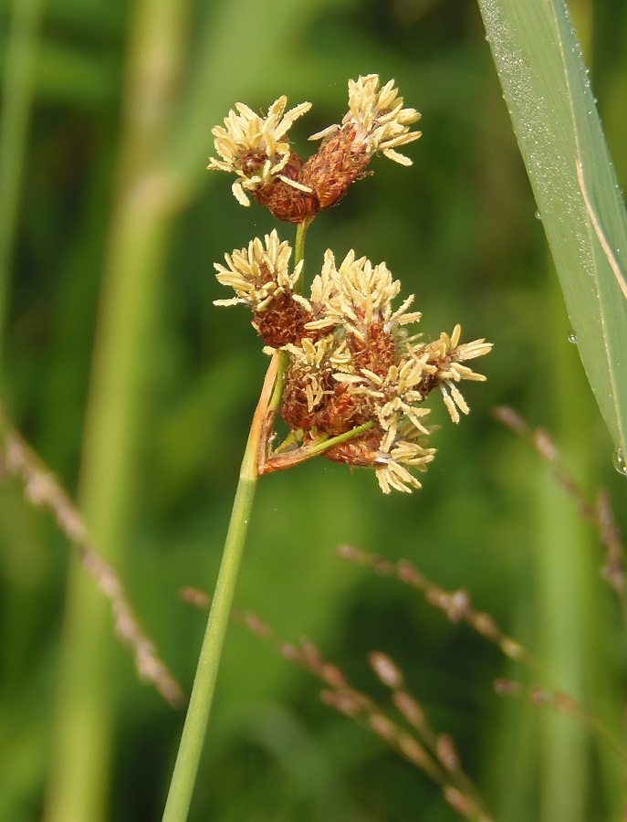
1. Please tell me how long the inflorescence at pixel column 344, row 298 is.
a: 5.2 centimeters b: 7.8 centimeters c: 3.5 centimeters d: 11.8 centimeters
c: 3.5 centimeters
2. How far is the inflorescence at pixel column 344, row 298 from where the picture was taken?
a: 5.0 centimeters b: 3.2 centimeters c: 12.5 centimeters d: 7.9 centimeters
c: 12.5 centimeters
